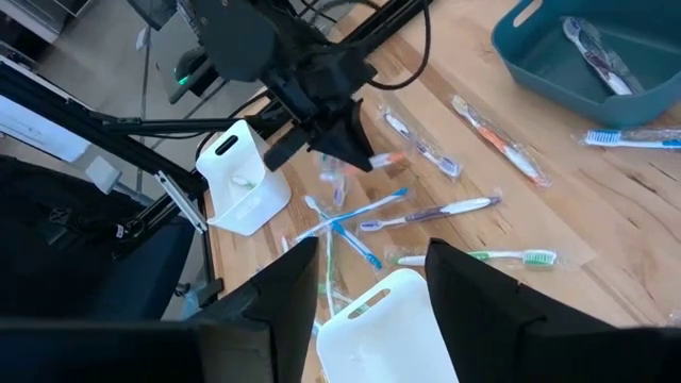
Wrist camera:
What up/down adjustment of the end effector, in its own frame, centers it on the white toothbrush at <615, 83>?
3.6 cm up.
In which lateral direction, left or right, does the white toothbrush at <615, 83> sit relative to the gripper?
Right.
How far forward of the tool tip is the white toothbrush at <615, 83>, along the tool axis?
31.7 cm.
